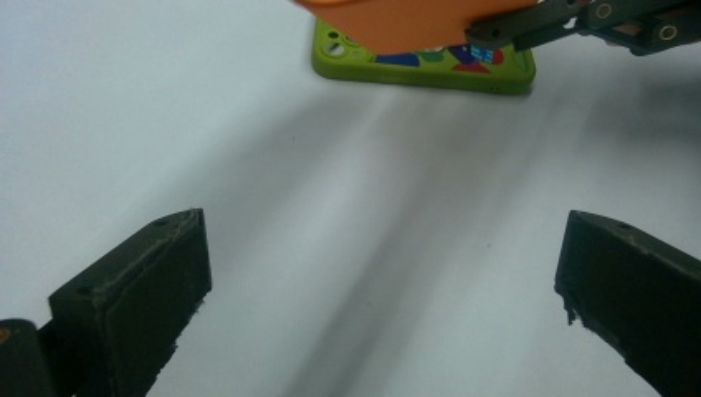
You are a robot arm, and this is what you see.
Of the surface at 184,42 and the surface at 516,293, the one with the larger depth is the surface at 184,42.
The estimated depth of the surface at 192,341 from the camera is 6.5 inches.
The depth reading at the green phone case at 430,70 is 9.2 inches.
